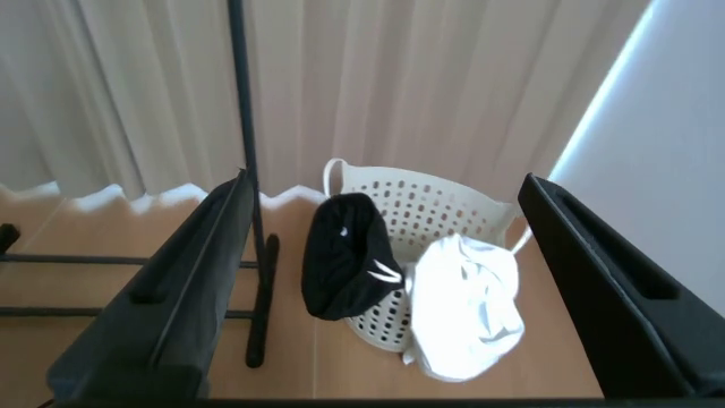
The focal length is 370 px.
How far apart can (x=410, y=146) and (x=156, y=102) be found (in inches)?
30.29

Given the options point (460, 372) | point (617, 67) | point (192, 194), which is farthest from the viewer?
point (192, 194)

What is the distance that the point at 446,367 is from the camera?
0.64m

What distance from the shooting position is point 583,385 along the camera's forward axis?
35.90 inches

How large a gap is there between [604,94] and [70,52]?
1441 millimetres

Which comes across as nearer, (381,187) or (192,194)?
(381,187)

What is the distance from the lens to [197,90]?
3.275 feet

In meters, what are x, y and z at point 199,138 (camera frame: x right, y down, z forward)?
(-0.468, -0.194, 1.083)

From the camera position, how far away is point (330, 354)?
901 millimetres

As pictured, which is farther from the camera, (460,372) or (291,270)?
(291,270)

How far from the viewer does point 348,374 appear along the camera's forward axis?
868 mm

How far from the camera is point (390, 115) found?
3.689 feet

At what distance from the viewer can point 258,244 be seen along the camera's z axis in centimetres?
85.8

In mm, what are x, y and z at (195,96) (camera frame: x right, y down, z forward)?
(-448, -296, 1006)

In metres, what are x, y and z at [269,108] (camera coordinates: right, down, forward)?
(-0.257, -0.276, 1.051)

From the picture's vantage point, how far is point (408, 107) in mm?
1113

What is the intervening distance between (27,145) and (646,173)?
174.4cm

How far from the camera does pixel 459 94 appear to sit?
1.10 metres

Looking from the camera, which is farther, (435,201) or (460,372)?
(435,201)

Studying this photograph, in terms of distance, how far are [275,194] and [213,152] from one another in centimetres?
24.7

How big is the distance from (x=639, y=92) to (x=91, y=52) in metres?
1.40

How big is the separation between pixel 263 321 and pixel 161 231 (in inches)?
18.74

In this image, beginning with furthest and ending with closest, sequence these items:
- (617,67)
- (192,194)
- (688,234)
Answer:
(192,194) → (617,67) → (688,234)
